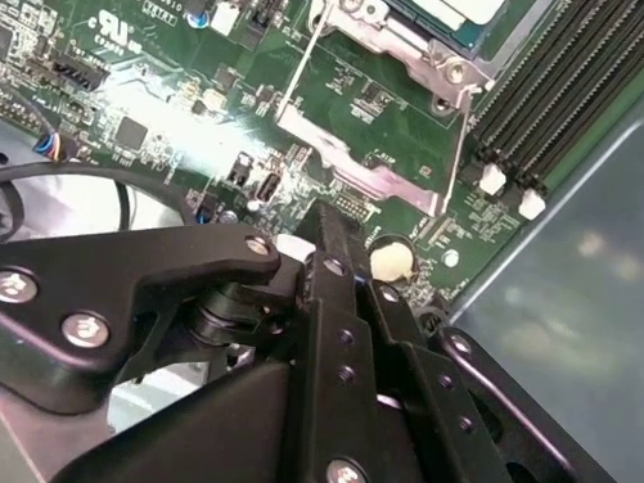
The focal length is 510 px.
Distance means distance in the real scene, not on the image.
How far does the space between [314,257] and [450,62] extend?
108 mm

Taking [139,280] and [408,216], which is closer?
[139,280]

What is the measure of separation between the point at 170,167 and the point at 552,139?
6.16 inches

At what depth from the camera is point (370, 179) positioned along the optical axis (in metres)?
0.217

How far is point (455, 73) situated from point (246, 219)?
103 mm

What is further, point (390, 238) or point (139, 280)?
point (390, 238)

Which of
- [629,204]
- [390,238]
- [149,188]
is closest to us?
[629,204]

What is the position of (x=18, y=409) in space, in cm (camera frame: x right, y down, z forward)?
(-3.9, 2.2, 6.2)

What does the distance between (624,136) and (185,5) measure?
0.558 ft

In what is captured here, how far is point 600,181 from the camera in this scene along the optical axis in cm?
20.4

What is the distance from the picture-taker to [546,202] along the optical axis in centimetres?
22.4

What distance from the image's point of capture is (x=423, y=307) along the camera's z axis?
24.6 cm

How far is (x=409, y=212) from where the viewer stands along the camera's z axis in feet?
0.739

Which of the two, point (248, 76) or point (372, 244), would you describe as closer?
point (248, 76)

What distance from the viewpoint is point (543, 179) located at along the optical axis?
214mm

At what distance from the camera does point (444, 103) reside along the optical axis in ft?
0.670

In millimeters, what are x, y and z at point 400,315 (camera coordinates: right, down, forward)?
(19, 18, 126)

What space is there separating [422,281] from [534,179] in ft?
0.218

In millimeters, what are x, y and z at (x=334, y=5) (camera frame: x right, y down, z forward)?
(4, -83, 183)

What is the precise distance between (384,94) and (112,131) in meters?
0.111

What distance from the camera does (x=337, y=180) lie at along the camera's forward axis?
0.719ft

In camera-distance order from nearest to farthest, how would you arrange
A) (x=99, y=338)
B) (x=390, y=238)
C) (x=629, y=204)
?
(x=99, y=338) < (x=629, y=204) < (x=390, y=238)

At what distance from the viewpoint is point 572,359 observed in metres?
0.174
